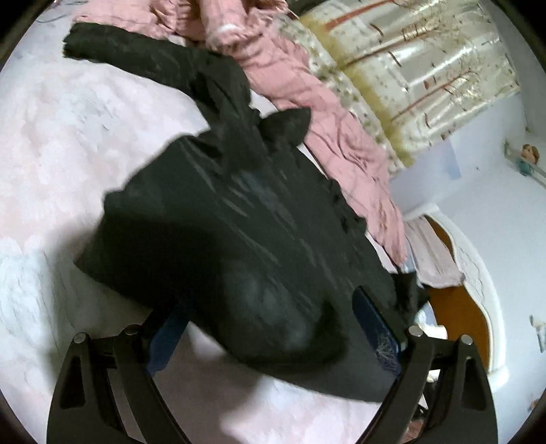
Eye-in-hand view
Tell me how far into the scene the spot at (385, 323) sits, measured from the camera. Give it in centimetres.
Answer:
8.0
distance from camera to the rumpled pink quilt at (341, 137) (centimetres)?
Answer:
67.1
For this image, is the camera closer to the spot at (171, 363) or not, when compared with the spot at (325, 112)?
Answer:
Yes.
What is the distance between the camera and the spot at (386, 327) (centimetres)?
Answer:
7.7
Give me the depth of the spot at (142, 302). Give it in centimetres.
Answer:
9.1
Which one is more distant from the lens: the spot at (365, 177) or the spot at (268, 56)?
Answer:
spot at (365, 177)
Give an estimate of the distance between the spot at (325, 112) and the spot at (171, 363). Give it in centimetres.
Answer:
69.5
